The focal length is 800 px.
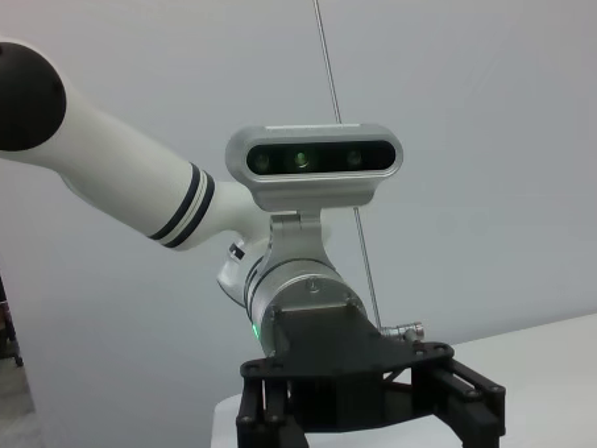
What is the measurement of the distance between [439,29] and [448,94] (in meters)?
0.07

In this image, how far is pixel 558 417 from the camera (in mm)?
602

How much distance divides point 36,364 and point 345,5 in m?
0.51

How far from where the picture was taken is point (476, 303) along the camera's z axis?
34.60 inches

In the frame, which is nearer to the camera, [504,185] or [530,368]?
[530,368]

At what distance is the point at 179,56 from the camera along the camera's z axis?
84.7cm

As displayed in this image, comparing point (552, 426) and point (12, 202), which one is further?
point (12, 202)

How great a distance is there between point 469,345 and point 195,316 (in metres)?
0.30

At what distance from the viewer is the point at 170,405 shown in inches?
34.93

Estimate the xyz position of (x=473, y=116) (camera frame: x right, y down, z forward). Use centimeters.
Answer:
(19.0, -11.7, 86.0)

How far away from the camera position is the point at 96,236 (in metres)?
0.87

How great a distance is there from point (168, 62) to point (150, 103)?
0.05 metres

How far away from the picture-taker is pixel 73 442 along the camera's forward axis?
0.89m

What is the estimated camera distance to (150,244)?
87.1cm

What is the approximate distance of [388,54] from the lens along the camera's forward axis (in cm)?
85.2

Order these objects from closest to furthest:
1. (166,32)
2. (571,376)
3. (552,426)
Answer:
(552,426) < (571,376) < (166,32)

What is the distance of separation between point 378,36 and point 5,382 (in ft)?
13.85

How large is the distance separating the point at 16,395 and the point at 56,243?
362.9cm

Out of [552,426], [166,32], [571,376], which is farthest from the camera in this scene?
[166,32]

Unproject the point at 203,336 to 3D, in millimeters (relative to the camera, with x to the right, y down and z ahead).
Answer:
(-104, 124, 881)

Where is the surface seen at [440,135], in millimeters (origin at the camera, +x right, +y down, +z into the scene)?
(154, -97, 861)

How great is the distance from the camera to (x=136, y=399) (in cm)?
88.7

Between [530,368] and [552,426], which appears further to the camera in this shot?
[530,368]
